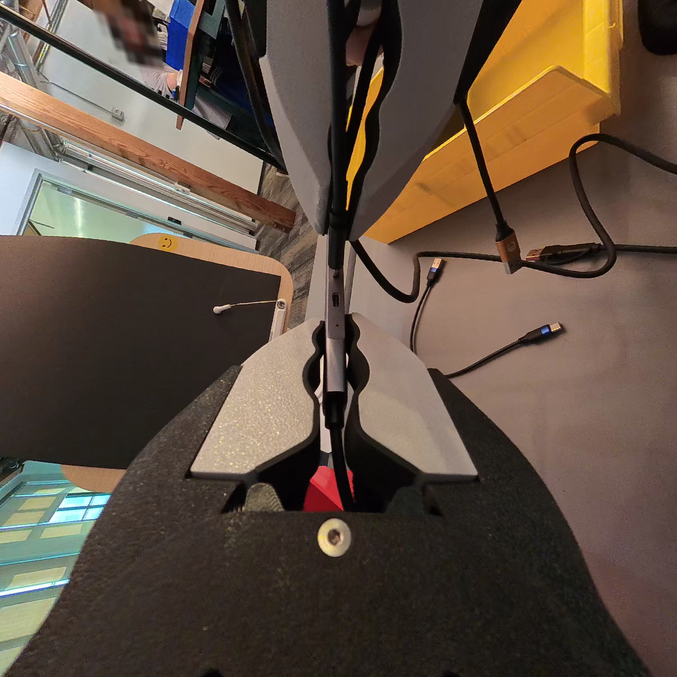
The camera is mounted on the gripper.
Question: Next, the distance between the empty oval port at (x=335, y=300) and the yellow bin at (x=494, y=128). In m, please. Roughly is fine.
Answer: 0.23m

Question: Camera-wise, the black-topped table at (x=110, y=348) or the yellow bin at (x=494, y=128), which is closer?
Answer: the yellow bin

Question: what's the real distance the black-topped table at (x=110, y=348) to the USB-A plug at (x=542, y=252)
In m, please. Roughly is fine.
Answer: 0.50m

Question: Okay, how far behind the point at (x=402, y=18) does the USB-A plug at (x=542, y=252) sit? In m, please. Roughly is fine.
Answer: 0.17m

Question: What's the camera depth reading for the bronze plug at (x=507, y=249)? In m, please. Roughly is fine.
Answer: 0.21m

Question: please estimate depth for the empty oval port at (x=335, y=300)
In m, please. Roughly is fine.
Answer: 0.12m

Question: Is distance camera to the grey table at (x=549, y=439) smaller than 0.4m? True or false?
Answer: true

